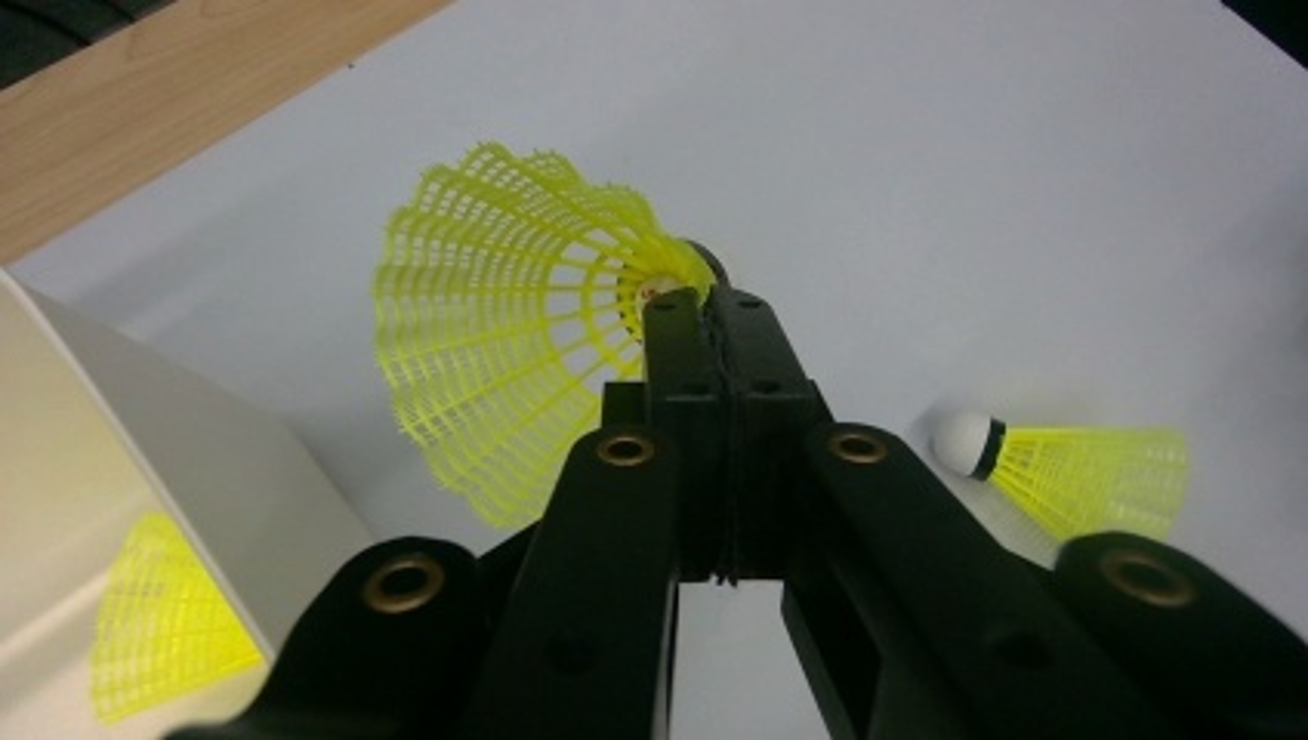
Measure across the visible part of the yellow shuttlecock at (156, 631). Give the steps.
Actual span ≈ 4.9 cm
Edge pixels: (123, 551), (182, 693)
Span in the image = sqrt((182 - 123)^2 + (693 - 551)^2) = 154 px
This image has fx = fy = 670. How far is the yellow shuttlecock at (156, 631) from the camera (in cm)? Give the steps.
Depth = focal length * actual span / span in the image = 670 * 4.9 / 154 = 21.3 cm
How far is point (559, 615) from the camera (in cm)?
5.6
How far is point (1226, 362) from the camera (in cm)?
31.6
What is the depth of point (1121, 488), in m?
0.247
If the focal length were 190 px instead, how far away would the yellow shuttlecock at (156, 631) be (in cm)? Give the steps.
Depth = focal length * actual span / span in the image = 190 * 4.9 / 154 = 6.0 cm
